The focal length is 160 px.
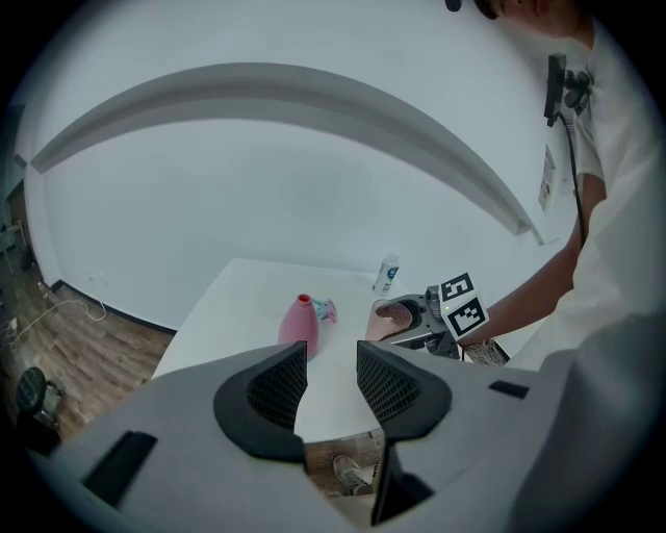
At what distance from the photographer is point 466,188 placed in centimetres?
69.7

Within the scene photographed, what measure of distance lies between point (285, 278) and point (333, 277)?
202 mm

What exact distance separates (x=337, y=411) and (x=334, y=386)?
0.166 ft

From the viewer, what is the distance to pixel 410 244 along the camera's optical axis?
78.7 centimetres

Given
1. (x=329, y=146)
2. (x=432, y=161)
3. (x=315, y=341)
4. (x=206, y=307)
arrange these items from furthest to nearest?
(x=432, y=161)
(x=329, y=146)
(x=206, y=307)
(x=315, y=341)

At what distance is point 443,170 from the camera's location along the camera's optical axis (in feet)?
2.092

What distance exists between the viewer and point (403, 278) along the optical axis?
87.6 centimetres

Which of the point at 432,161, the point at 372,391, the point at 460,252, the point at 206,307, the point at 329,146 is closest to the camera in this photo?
the point at 372,391

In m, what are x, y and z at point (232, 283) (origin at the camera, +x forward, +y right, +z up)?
(0.466, -0.338, -0.056)

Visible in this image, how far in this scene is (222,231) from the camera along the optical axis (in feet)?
1.978

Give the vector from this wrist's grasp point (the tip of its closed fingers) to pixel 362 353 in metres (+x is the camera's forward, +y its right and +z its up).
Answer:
(-0.012, 0.011, -0.006)

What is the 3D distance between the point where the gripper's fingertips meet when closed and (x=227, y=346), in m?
0.317

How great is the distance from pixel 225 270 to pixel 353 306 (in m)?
0.489

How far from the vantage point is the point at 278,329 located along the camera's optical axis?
0.362m

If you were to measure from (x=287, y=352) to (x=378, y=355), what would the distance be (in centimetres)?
5.8

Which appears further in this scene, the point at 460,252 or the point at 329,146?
the point at 460,252

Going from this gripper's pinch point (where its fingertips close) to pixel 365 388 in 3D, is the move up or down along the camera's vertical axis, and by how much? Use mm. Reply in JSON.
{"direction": "down", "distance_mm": 31}

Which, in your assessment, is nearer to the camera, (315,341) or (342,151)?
(315,341)

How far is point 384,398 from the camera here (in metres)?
0.071

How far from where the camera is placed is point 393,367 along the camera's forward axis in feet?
0.220

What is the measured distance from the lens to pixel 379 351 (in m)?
0.087

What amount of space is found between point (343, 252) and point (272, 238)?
0.336 metres

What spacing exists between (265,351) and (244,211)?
0.665 m

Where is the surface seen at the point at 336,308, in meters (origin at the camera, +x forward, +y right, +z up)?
(0.487, 0.007, -0.133)

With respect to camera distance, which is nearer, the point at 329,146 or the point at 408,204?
the point at 329,146

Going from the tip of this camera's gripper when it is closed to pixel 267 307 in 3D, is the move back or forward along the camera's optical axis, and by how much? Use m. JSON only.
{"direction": "forward", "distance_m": 0.308}

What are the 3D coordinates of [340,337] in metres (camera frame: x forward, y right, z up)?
(0.386, 0.016, -0.184)
